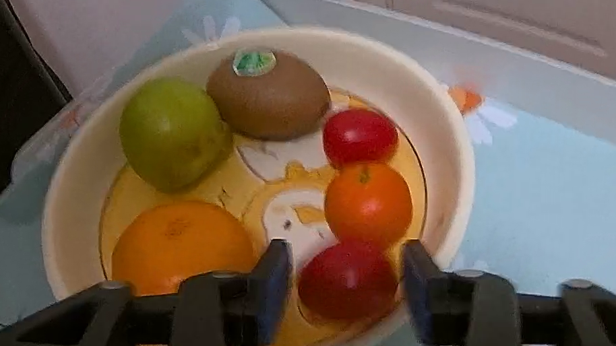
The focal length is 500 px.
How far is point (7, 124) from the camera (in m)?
0.479
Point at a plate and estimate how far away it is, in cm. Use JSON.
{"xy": [460, 150], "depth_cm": 20.8}
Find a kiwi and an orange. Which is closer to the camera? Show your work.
Kiwi: pixel (268, 96), depth: about 24.3 cm
Orange: pixel (180, 241), depth: about 17.2 cm
Compare the depths: 17.2 < 24.3
Closer: orange
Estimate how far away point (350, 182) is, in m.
0.202
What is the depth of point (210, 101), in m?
0.234
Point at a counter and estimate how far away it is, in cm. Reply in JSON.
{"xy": [558, 204], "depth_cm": 22.1}
